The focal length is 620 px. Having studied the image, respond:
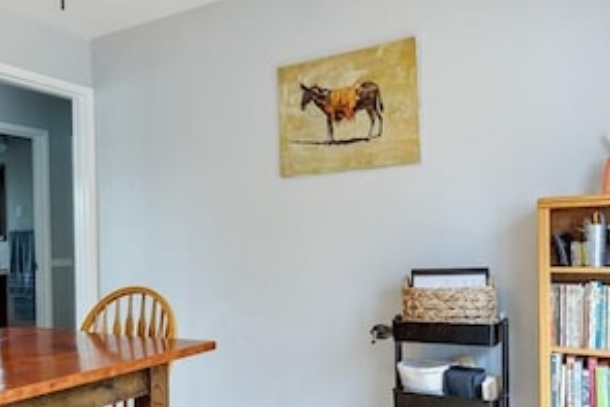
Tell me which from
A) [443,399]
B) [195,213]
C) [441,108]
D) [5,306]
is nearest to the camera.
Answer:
[443,399]

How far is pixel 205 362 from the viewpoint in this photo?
325 cm

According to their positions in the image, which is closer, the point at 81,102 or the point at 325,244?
the point at 325,244

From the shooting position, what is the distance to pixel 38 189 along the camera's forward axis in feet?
16.1

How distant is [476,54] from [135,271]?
207cm

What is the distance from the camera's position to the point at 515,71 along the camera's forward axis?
106 inches

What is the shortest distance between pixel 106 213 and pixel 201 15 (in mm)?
1258

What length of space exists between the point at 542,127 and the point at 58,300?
375 centimetres

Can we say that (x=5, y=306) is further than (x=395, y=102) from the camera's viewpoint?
Yes

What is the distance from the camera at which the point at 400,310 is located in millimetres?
2791

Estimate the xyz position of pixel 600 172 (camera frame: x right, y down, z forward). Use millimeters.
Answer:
(1045, -93, 2501)

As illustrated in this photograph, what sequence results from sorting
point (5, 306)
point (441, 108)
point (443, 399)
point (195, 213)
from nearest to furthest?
point (443, 399) → point (441, 108) → point (195, 213) → point (5, 306)

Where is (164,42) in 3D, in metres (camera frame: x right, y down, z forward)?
(-0.81, -0.90, 3.51)

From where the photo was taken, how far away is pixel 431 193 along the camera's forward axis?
2788mm

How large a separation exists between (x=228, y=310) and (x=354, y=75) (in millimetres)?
1314

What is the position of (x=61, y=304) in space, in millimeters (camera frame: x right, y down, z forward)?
(-2000, 823, 4733)

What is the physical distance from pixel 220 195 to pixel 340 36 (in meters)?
0.97

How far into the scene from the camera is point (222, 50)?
3331 mm

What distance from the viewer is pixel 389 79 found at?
2898 mm

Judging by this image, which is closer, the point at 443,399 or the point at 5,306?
the point at 443,399

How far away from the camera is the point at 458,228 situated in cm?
273

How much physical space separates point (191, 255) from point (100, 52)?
1404 mm

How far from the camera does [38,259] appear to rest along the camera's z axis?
194 inches
